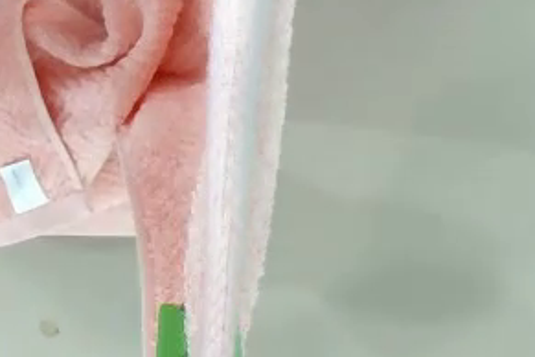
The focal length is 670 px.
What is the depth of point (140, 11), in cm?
42.9
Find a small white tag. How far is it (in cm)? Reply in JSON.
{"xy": [17, 184], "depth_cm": 55.7}
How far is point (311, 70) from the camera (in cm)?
47.7
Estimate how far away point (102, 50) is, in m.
0.44
